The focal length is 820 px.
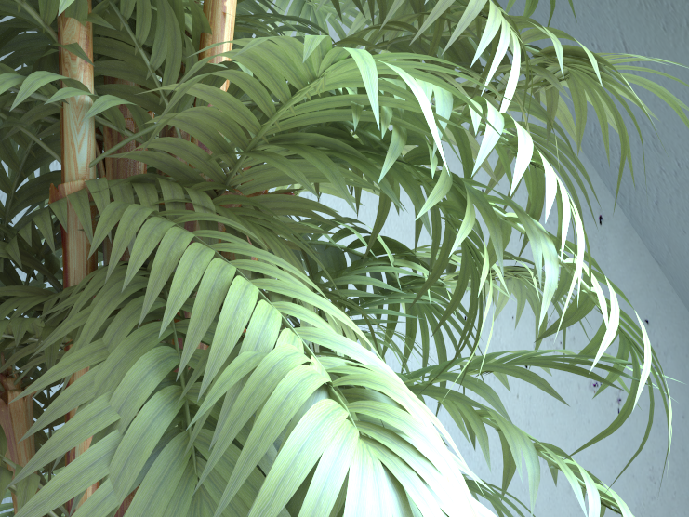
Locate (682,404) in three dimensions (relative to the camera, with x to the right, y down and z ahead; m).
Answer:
(0.77, 0.33, 1.92)

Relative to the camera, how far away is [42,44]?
73cm

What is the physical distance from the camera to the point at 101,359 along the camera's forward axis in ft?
1.32

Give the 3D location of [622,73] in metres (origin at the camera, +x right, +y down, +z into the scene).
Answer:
(0.24, -0.16, 0.72)

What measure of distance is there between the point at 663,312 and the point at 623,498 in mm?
429

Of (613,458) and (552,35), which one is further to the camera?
(613,458)

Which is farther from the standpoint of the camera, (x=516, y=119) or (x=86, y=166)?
(x=516, y=119)

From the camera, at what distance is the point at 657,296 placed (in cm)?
192

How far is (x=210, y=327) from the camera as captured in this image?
16.6 inches

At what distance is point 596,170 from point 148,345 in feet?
5.41

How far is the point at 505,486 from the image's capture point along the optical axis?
70 centimetres

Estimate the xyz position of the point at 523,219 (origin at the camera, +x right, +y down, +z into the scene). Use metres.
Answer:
(0.11, -0.02, 0.51)

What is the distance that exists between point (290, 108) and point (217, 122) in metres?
0.06

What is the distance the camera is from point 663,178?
67.2 inches

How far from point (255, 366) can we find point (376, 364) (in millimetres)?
73

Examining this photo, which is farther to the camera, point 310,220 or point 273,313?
point 310,220

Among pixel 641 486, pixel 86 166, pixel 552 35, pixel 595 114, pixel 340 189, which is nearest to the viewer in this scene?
pixel 340 189

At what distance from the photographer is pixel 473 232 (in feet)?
1.71

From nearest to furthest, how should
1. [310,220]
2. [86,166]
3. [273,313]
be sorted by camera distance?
1. [273,313]
2. [86,166]
3. [310,220]

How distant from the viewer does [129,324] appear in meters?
0.41

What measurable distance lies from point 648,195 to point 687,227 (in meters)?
0.10

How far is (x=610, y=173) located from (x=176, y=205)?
1520mm

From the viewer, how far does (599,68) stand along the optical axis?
0.67 m
